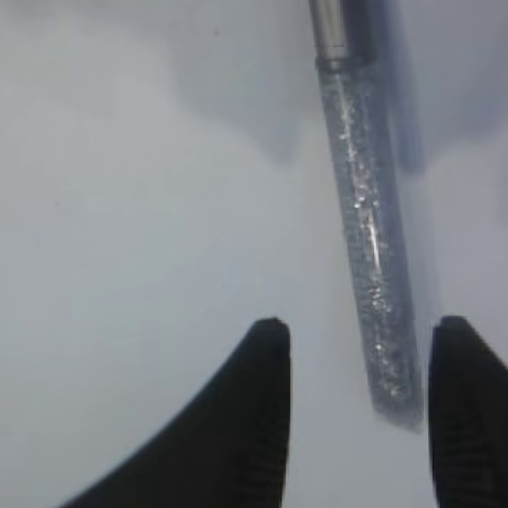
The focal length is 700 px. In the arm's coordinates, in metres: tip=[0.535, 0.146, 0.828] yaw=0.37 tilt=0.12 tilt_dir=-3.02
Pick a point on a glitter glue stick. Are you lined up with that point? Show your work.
Glitter glue stick: at (359, 177)
Going straight down, the gripper lands at: (380, 244)
Offset right in the image: about -0.005 m
Offset up in the image: about 0.017 m
Image right, in the arm's axes = (cos(yaw), sin(yaw)) = (cos(0.37), sin(0.37)) = (0.932, 0.362)
Image up, in the arm's axes = (-sin(yaw), cos(yaw)) = (-0.362, 0.932)
Move = offset right * image right + offset up * image up = -0.005 * (0.932, 0.362) + 0.017 * (-0.362, 0.932) = (-0.011, 0.014) m
Goal = tip + move = (0.535, 0.146) + (-0.011, 0.014) = (0.524, 0.160) m
Length of the move = sqrt((-0.011)^2 + 0.014^2) = 0.018 m
Lined up (within 0.02 m)? 0.018 < 0.02, so yes
